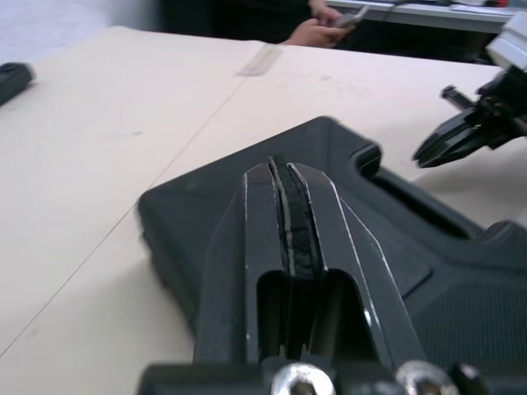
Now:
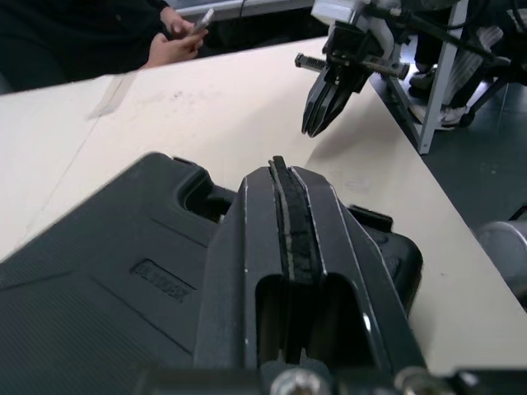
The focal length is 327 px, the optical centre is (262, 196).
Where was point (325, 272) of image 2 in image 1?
on the gripper
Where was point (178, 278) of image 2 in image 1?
hidden
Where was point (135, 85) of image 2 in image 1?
[284, 58]
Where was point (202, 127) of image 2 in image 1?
[349, 114]
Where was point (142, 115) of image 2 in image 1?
[289, 86]
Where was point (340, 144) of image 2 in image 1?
[499, 174]
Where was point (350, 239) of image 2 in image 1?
on the gripper
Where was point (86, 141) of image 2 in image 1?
[236, 92]
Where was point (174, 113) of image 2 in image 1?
[320, 93]
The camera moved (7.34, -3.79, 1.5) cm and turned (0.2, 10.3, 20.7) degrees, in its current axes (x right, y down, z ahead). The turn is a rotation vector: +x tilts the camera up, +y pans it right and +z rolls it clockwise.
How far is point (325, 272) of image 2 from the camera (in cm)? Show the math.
Match in image 1: it moves with the camera, so can't triangulate
Depth by eye ~ 5.7 cm
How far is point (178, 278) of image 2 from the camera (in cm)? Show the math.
Match in image 1: hidden, so can't triangulate
Depth by eye ~ 17.7 cm
